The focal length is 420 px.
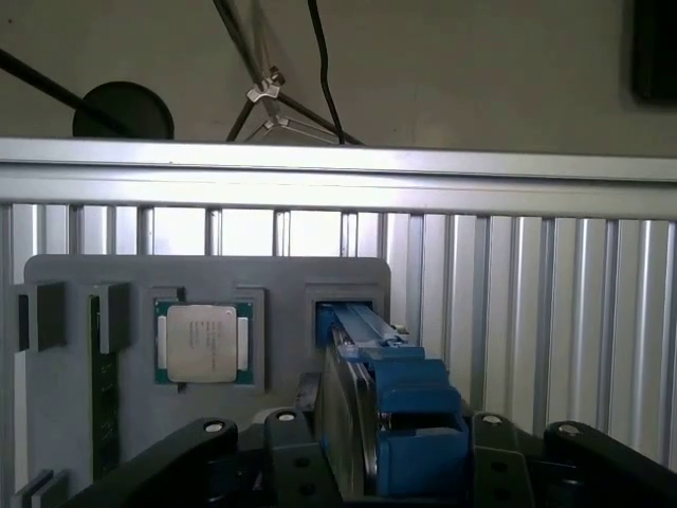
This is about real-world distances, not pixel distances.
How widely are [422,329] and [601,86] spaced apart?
116.6 centimetres

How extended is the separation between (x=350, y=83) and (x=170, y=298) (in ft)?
3.122

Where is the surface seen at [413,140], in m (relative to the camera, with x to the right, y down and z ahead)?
(0.189, -0.302, 1.058)

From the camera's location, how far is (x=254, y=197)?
0.825 ft

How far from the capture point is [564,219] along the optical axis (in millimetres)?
263

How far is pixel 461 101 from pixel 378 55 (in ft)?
0.797

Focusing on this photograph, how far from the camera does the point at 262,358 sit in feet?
0.764

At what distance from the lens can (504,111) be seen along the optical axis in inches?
42.29

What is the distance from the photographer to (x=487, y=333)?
0.256 metres

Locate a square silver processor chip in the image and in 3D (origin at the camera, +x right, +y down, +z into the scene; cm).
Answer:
(203, 341), at (-7.4, 4.5, 22.9)

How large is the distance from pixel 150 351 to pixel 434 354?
0.164 meters

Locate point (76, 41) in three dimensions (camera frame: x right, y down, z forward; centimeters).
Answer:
(-64.1, -53.5, 101.5)

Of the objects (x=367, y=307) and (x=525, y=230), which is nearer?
(x=367, y=307)

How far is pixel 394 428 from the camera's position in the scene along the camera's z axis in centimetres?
10.5

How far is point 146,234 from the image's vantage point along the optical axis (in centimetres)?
25.1

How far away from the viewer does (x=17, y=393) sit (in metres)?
0.235

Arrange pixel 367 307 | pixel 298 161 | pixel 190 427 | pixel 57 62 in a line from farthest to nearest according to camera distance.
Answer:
pixel 57 62, pixel 298 161, pixel 367 307, pixel 190 427

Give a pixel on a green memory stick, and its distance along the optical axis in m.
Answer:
[102,402], 0.225 m

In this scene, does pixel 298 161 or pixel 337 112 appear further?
pixel 337 112
